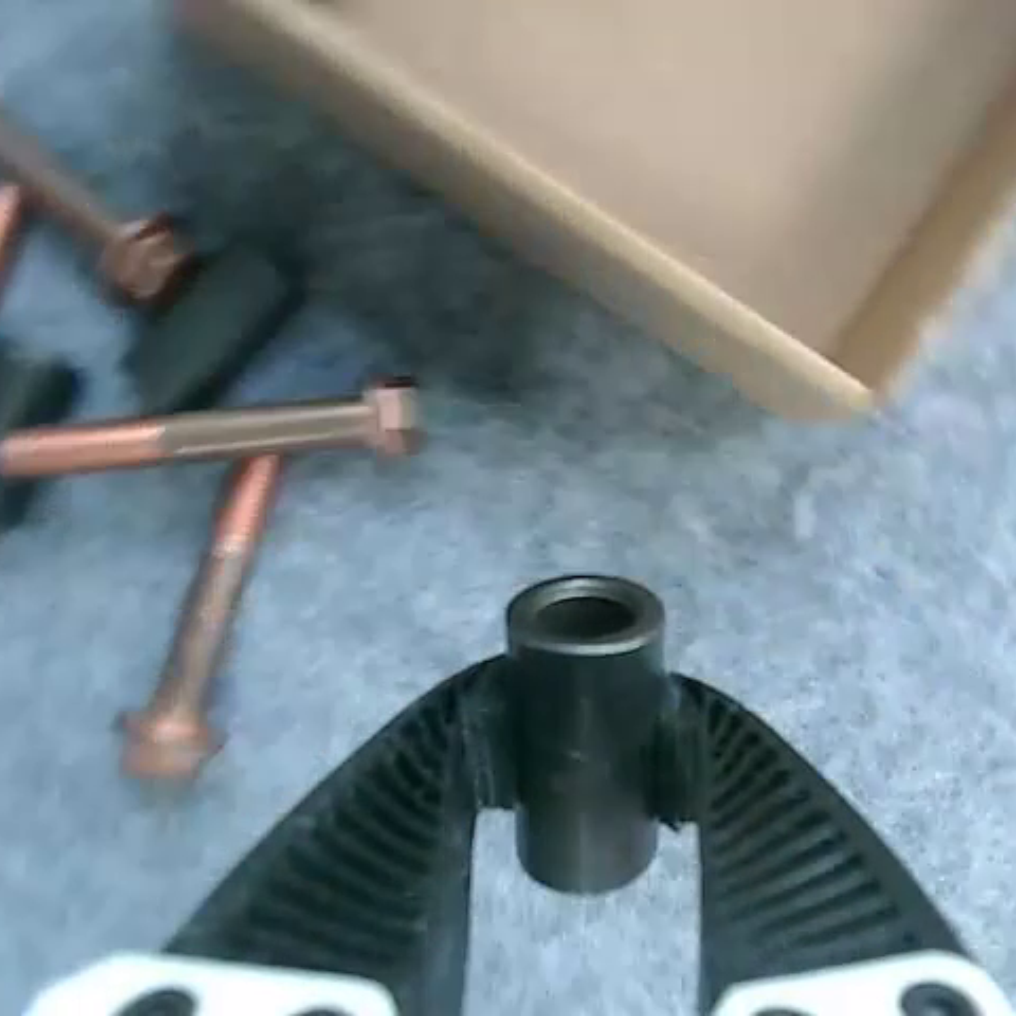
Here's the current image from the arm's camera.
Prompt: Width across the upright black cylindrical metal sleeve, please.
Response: 1.7 centimetres

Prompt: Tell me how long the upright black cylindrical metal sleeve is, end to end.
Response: 4.0 centimetres

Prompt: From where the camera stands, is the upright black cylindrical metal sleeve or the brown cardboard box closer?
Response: the upright black cylindrical metal sleeve

